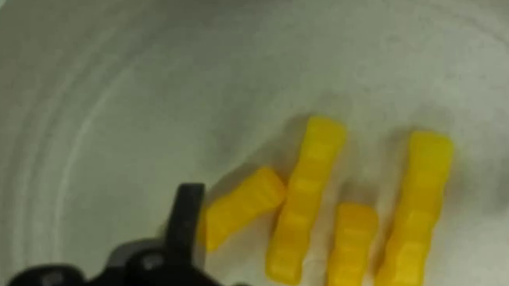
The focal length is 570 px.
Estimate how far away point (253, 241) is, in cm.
19.0
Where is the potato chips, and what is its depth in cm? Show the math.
Pixel: (306, 201)
Edge pixels: (278, 281), (329, 119)
Apparent size = sqrt((329 - 278)^2 + (281 - 119)^2) = 170 px
Physical size: about 5.3 cm
Distance from the camera = focal length * physical size / apparent size = 570 * 5.3 / 170 = 17.8 cm
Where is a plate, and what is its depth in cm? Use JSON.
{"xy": [244, 26], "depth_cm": 17.6}
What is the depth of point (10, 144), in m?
0.179
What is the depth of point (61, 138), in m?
0.184
